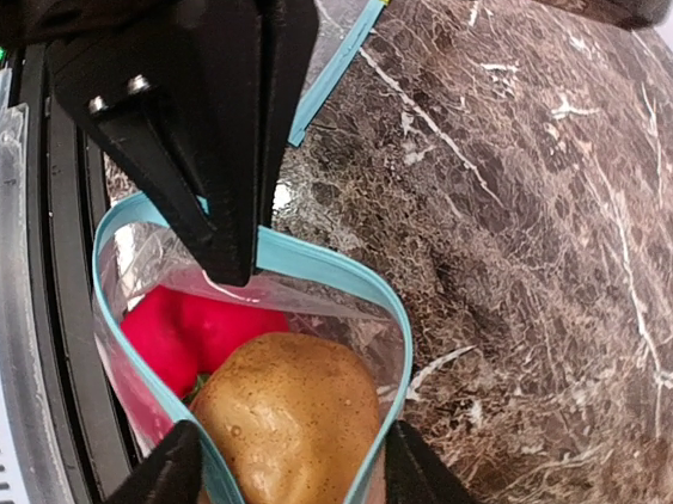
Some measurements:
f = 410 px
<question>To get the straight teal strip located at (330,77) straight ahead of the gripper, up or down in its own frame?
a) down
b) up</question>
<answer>b</answer>
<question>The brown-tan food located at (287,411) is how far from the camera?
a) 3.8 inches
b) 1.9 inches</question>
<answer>a</answer>
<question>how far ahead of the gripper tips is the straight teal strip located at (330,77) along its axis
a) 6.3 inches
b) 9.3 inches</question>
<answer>b</answer>
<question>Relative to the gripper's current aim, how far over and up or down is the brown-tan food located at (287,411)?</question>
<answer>left 0.1 inches, then up 0.2 inches</answer>
